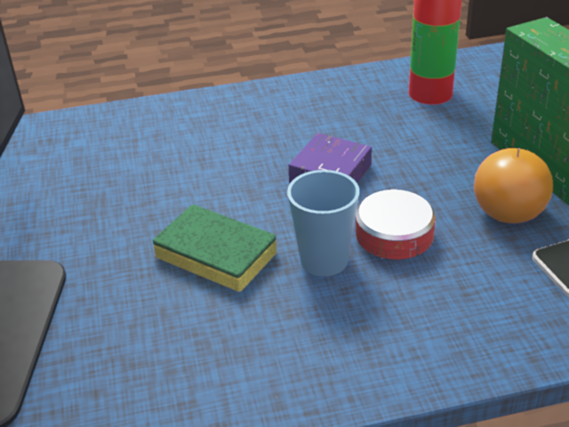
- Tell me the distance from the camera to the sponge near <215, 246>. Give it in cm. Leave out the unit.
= 87.4
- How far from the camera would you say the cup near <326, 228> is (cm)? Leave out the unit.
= 81.9
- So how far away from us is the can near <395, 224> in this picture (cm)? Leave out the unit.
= 87.6
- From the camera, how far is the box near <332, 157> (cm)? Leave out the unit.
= 98.9
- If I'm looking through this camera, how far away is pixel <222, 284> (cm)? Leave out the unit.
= 86.2
